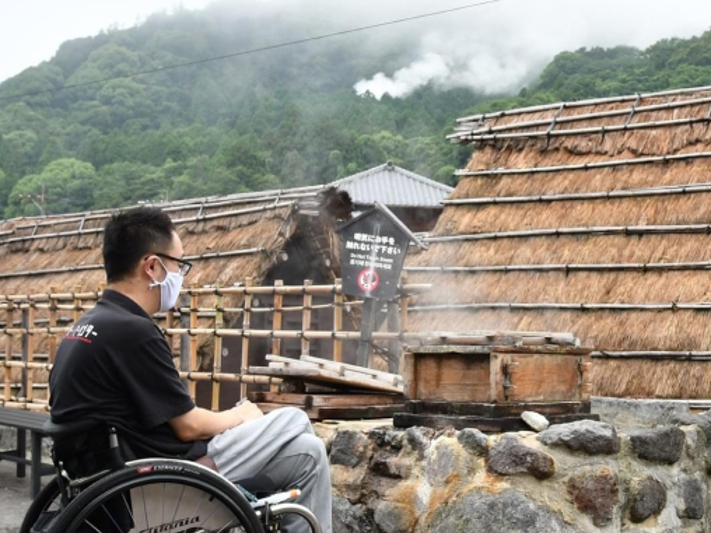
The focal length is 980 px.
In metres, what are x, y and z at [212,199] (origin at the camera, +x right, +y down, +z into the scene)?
(-1.86, -0.87, 12.94)

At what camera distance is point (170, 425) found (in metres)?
2.67

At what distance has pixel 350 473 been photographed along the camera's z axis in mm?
3504

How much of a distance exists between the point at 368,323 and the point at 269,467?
469 cm

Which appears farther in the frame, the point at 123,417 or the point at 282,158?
the point at 282,158

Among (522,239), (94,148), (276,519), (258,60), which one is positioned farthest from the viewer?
(258,60)

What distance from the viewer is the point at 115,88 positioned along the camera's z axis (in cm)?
4556

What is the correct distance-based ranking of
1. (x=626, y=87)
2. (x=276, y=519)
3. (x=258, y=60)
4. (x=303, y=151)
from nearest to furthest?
(x=276, y=519)
(x=626, y=87)
(x=303, y=151)
(x=258, y=60)

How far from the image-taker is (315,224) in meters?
11.6

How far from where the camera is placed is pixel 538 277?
9.00 meters

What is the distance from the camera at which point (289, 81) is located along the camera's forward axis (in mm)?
58687

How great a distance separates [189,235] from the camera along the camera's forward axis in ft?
39.5

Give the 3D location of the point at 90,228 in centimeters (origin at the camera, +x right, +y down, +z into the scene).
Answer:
(-354, -50, 1337)

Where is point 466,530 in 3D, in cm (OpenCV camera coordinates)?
(35, 83, 306)

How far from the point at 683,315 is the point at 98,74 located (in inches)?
1726

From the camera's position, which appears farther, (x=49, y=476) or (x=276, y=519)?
(x=49, y=476)

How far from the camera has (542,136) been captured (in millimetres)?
9974

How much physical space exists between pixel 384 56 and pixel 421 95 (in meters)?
27.7

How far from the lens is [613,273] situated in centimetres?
861

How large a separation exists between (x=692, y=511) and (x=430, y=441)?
1.05 metres

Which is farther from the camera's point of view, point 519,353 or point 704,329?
point 704,329

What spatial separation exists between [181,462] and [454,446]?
1.05m

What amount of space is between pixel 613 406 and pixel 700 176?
491 cm
